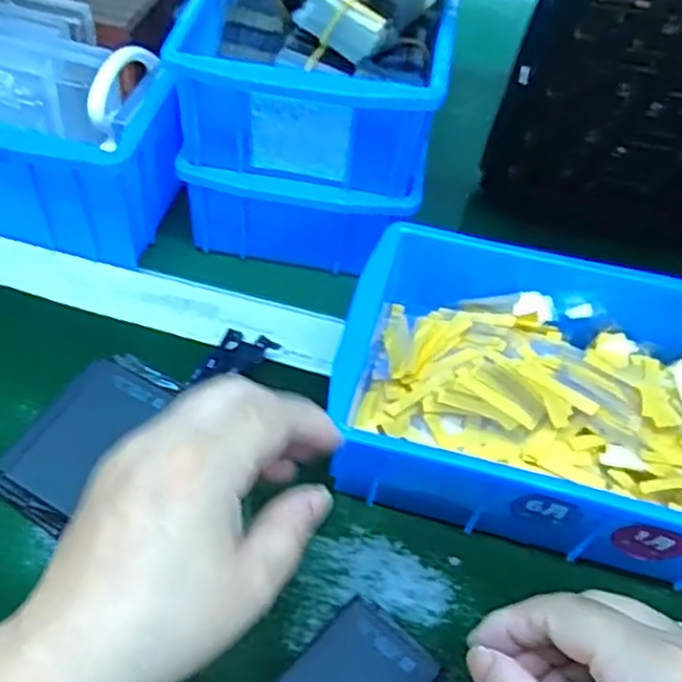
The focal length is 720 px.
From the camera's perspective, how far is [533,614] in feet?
0.791

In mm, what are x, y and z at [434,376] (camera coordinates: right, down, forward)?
(45, 20, 371)

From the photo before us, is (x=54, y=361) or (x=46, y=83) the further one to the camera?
(x=46, y=83)

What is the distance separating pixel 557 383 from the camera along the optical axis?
1.205 ft

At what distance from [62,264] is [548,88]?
27.7 cm

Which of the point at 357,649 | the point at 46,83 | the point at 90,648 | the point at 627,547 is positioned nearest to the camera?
the point at 90,648

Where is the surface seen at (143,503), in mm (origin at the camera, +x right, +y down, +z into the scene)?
(-60, 49, 209)

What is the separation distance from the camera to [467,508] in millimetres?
329

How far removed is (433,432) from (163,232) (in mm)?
221

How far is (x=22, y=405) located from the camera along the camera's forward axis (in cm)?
36.5

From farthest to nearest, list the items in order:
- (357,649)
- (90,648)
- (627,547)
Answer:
(627,547)
(357,649)
(90,648)

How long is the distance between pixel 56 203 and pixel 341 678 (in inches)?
11.85

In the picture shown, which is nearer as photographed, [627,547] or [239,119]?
[627,547]

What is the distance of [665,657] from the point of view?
206mm

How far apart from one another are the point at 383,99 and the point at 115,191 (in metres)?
0.145

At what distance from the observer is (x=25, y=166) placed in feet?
1.294

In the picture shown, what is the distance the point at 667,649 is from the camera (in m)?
0.208

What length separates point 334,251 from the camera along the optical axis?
0.440m

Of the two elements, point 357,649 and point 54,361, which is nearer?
point 357,649

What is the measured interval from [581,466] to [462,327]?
0.091 meters

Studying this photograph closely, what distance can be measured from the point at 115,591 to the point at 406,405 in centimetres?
19.6

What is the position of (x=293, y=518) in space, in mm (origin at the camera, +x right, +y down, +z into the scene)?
(-17, 62, 246)

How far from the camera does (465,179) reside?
0.529 meters
